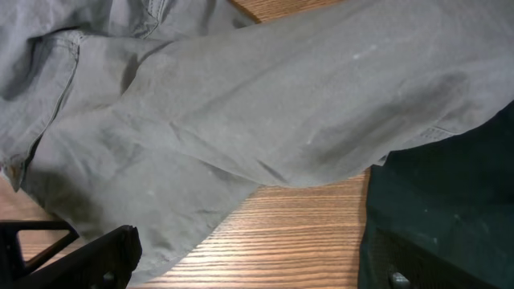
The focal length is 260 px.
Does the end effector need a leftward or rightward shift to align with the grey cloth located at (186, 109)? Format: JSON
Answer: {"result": "left"}
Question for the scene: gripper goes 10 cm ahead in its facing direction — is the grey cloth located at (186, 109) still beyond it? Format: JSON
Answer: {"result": true}
